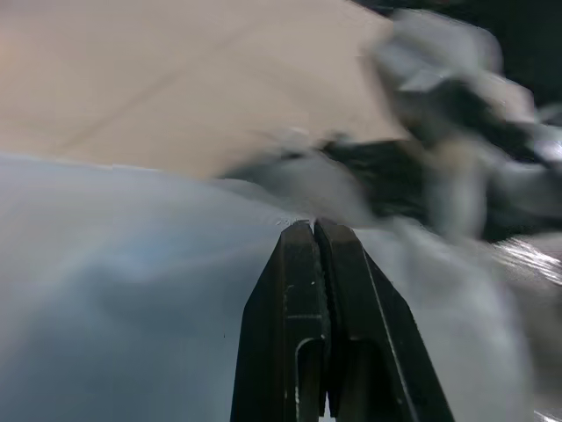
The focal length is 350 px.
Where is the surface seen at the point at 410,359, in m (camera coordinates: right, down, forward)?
(0.021, 0.024, 0.056)

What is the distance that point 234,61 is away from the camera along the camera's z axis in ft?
1.102

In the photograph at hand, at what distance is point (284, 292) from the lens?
6.4 centimetres

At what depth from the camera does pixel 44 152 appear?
0.668 ft

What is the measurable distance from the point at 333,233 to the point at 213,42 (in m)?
0.334

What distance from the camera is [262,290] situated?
0.067 m

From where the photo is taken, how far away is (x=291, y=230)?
82 mm

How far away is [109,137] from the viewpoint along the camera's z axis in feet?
0.745

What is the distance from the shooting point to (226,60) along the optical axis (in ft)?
1.098

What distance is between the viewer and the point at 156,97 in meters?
0.269

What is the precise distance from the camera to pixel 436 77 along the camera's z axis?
151 millimetres

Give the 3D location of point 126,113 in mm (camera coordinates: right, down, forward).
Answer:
(-111, -71, 246)

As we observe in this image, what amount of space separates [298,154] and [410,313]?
20.4 cm

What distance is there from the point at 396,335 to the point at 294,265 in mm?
23

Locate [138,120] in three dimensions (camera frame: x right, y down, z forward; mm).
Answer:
(-102, -65, 245)
